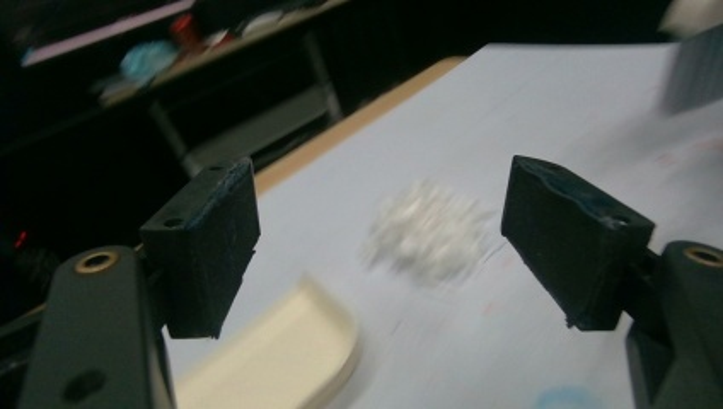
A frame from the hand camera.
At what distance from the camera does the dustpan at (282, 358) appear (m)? 0.258 meters.
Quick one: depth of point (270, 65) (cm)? 165.9 centimeters.
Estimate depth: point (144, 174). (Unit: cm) 153.8 centimeters.
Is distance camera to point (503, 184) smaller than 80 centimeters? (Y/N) Y.
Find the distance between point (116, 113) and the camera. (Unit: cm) 111.1 centimeters.
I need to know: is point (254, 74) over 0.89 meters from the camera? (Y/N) Y.
